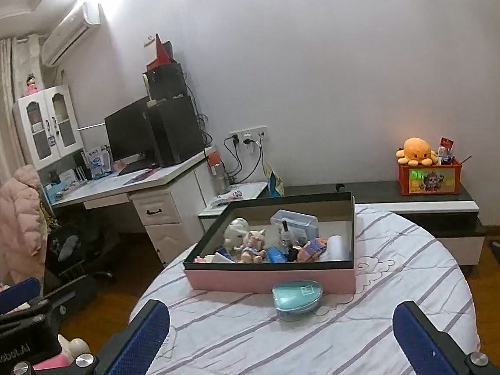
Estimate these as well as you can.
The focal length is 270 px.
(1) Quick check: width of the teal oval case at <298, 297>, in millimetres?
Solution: 67 mm
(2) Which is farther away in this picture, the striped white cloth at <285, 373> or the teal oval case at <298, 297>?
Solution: the teal oval case
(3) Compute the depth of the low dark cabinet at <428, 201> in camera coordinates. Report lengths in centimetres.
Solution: 116.0 cm
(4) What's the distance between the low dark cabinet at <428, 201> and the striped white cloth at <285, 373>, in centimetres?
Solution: 117.2 cm
